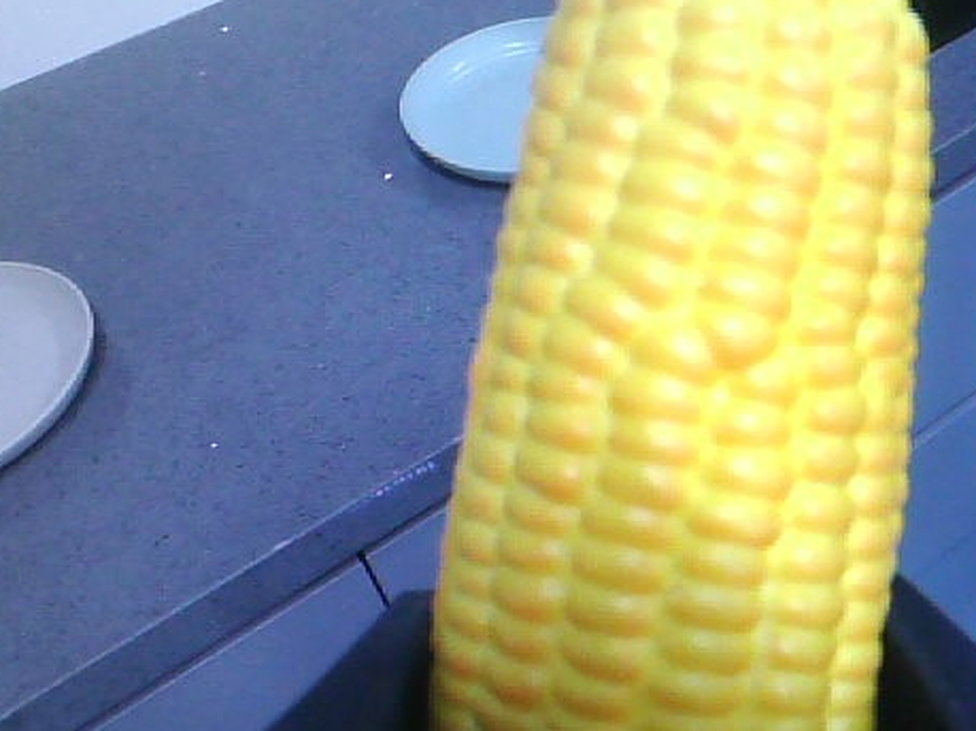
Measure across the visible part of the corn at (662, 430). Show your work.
True span ~ 4.3 cm
Edge pixels: (472, 410), (907, 456)
Span in pixels = sqrt((907 - 472)**2 + (456 - 410)**2) = 437 px
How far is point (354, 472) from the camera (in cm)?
60.0
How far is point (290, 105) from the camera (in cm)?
86.7
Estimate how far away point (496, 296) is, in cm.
10.2
